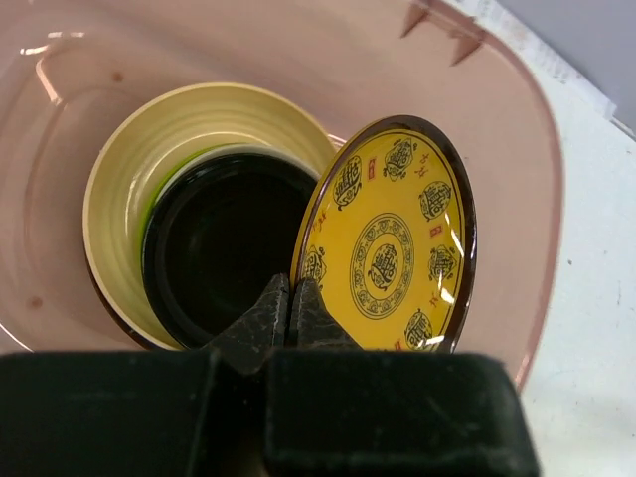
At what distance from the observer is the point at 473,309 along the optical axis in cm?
43.7

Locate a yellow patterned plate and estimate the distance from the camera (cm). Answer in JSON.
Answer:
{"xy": [389, 238], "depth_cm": 20.4}

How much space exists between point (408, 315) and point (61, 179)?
272 millimetres

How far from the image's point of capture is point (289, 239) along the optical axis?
303 millimetres

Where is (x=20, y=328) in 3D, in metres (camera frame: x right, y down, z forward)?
(-0.211, 0.063, 0.281)

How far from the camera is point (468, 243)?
23.7 centimetres

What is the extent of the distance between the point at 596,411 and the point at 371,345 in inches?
19.37

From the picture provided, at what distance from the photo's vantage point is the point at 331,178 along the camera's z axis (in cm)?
16.1

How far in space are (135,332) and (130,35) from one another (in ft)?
0.788

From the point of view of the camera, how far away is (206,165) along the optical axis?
0.891 feet

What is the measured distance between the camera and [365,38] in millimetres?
402

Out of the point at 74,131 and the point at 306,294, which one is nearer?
the point at 306,294

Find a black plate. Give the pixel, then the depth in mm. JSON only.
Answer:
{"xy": [219, 248], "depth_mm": 282}

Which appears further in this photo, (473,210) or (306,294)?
(473,210)

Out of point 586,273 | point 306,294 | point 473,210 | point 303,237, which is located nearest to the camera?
point 306,294

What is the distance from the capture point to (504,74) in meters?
0.260

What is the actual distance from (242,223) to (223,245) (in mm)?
22

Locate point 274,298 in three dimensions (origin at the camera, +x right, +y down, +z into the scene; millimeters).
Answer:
(-11, 17, 117)

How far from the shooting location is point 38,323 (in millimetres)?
285
